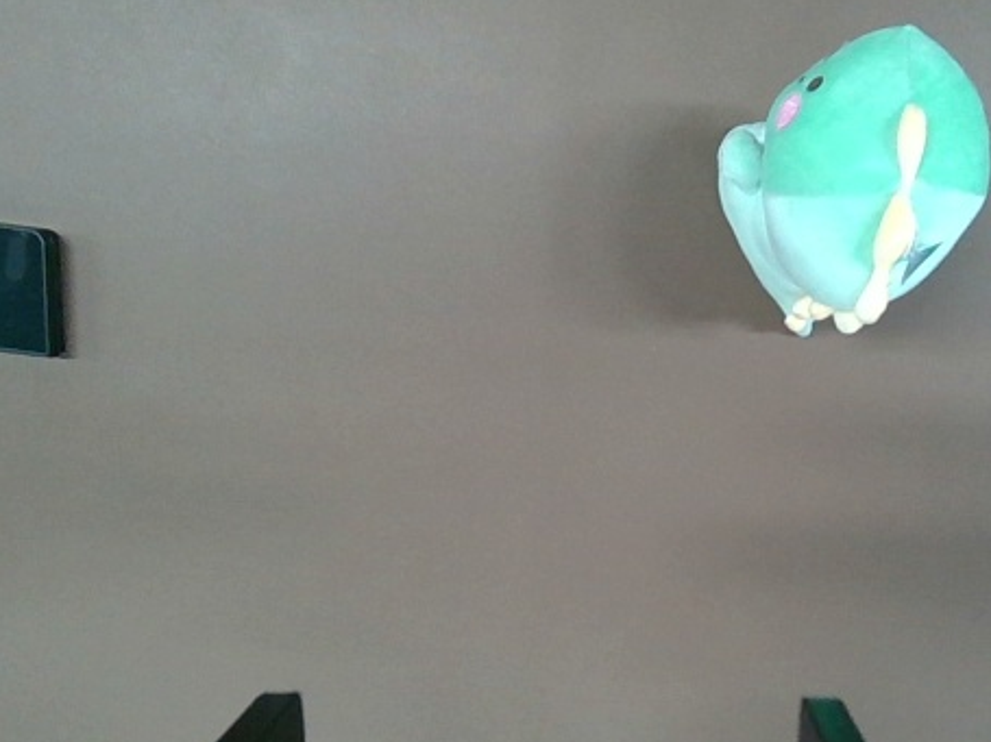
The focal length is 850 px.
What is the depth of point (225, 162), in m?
0.538
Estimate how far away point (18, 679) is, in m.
0.632
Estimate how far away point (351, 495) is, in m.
0.591
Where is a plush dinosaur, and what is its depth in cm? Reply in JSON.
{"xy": [861, 175], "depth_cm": 36.2}
